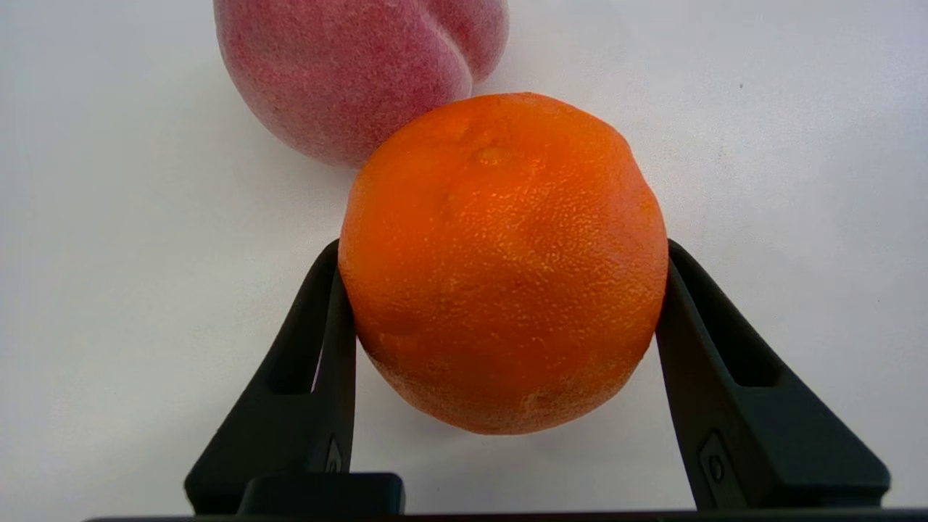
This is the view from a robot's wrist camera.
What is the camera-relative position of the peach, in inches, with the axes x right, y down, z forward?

-0.9, -1.6, 3.8

